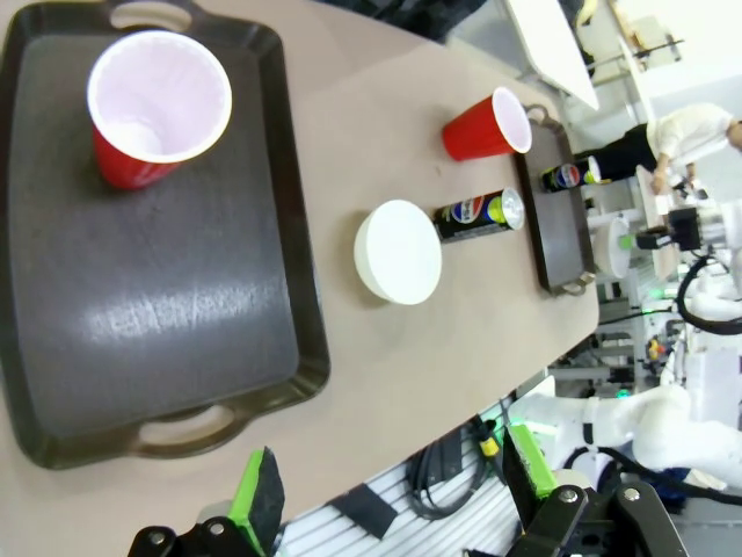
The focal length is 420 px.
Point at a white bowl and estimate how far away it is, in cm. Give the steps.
Position in the image: (398, 244)
Edge pixels: (397, 200), (397, 302)
Apparent size = 302 − 200 = 102 px
Actual size ≈ 11.0 cm
Depth = focal length × actual size / apparent size = 420 × 11.0 / 102 = 45.3 cm
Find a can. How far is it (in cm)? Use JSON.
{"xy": [499, 211], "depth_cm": 47.7}
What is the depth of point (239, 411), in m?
0.34
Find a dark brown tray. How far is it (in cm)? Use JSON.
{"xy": [558, 217], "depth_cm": 86.0}
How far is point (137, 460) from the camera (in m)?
0.28
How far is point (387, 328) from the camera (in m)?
0.48
